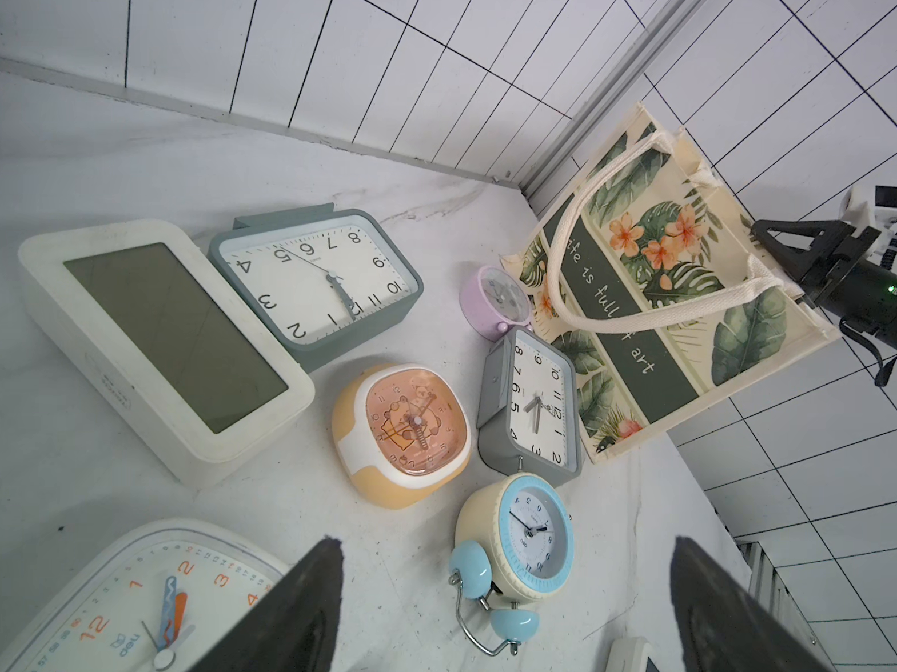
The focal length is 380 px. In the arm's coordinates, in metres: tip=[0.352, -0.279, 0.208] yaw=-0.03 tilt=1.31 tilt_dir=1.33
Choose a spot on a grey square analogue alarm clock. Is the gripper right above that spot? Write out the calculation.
Grey square analogue alarm clock: pixel (529, 429)
Going straight down, the gripper lands at: (271, 647)
Offset right in the image ≈ 0.161 m
Offset up in the image ≈ 0.165 m
Image right, in the arm's axes = (cos(yaw), sin(yaw)) = (cos(-0.03), sin(-0.03)) = (1.000, -0.030)
Image up, in the arm's axes = (-sin(yaw), cos(yaw)) = (0.030, 1.000)
Move = offset right × image right + offset up × image up = 0.161 × (1.000, -0.030) + 0.165 × (0.030, 1.000) = (0.166, 0.160) m
Goal = tip + move = (0.352, -0.279) + (0.166, 0.160) = (0.518, -0.119) m
Length of the move = √(0.166² + 0.160²) = 0.231 m
Lined up (within 0.02 m)? 0.231 ≥ 0.02, so no
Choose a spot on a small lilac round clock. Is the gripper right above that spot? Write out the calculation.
Small lilac round clock: pixel (495, 303)
Going straight down, the gripper lands at: (271, 647)
Offset right in the image ≈ 0.114 m
Offset up in the image ≈ 0.297 m
Image right, in the arm's axes = (cos(yaw), sin(yaw)) = (cos(-0.03), sin(-0.03)) = (1.000, -0.030)
Image up, in the arm's axes = (-sin(yaw), cos(yaw)) = (0.030, 1.000)
Move = offset right × image right + offset up × image up = 0.114 × (1.000, -0.030) + 0.297 × (0.030, 1.000) = (0.123, 0.294) m
Goal = tip + move = (0.352, -0.279) + (0.123, 0.294) = (0.475, 0.015) m
Length of the move = √(0.123² + 0.294²) = 0.319 m
Lined up (within 0.02 m)? 0.319 ≥ 0.02, so no
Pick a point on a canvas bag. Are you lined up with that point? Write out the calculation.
Canvas bag: pixel (662, 246)
Going straight down, the gripper lands at: (271, 647)
Offset right in the image ≈ 0.201 m
Offset up in the image ≈ 0.298 m
Image right, in the arm's axes = (cos(yaw), sin(yaw)) = (cos(-0.03), sin(-0.03)) = (1.000, -0.030)
Image up, in the arm's axes = (-sin(yaw), cos(yaw)) = (0.030, 1.000)
Move = offset right × image right + offset up × image up = 0.201 × (1.000, -0.030) + 0.298 × (0.030, 1.000) = (0.210, 0.292) m
Goal = tip + move = (0.352, -0.279) + (0.210, 0.292) = (0.562, 0.013) m
Length of the move = √(0.210² + 0.292²) = 0.360 m
Lined up (within 0.02 m)? 0.360 ≥ 0.02, so no
